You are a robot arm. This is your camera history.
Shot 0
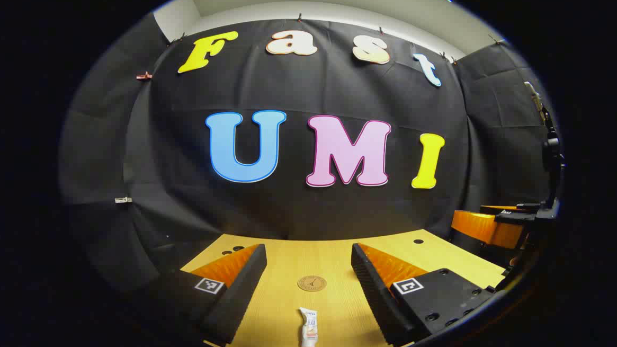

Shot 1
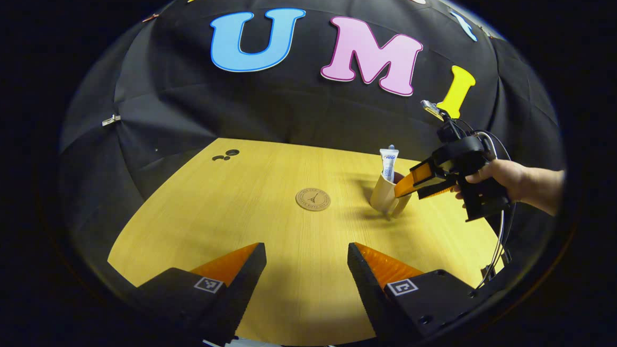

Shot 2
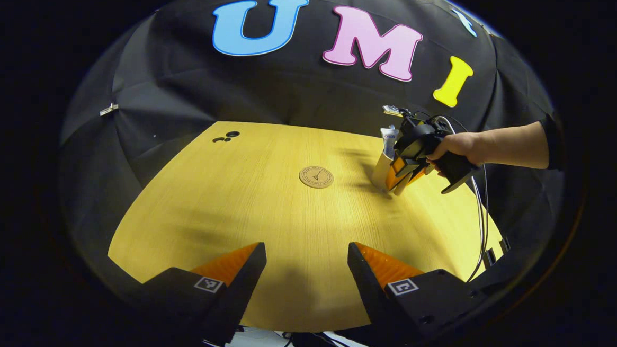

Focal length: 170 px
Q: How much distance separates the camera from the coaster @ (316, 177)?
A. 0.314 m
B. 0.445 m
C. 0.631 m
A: B
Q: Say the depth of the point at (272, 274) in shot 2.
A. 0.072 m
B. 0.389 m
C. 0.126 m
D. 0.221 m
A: D
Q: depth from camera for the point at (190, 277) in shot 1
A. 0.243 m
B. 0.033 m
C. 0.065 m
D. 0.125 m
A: C
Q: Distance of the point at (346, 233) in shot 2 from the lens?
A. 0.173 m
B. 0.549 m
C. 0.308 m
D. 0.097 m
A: C
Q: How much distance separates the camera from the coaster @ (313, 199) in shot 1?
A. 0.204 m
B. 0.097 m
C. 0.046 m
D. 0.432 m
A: D
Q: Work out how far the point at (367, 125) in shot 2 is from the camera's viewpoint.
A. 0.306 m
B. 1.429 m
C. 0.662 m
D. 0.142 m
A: C
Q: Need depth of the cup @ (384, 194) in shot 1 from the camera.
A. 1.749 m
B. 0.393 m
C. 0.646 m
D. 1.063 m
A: B
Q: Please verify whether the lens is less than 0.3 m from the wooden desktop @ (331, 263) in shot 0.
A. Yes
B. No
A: B
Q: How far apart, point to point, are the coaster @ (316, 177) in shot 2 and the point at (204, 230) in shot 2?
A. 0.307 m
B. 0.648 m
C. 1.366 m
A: A
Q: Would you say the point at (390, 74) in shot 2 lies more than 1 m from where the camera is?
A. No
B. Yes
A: A
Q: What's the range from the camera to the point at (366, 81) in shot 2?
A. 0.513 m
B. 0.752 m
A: A
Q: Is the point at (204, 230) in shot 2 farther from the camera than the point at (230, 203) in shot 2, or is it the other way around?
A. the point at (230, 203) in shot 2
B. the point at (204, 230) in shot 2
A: A
